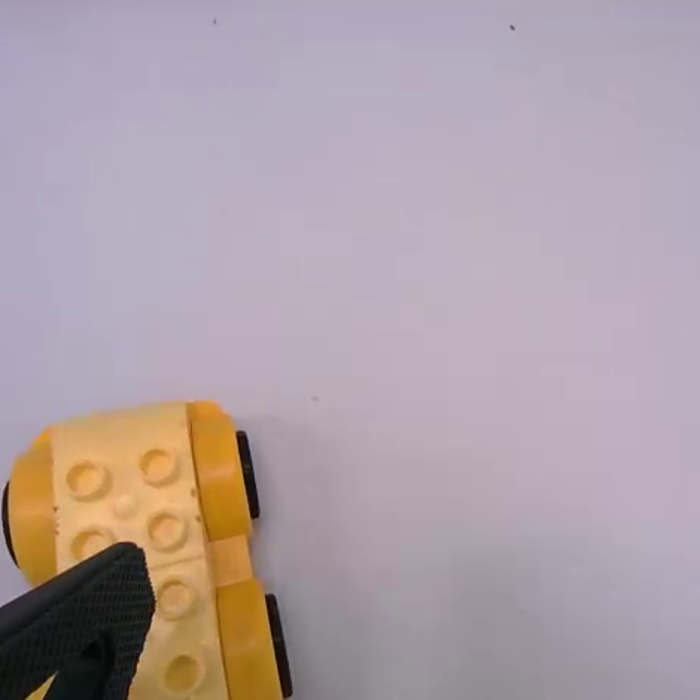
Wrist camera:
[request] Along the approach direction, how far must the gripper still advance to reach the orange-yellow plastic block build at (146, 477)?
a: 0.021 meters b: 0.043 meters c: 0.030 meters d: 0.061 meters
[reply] b
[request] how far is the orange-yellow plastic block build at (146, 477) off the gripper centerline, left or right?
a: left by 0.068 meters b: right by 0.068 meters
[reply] a
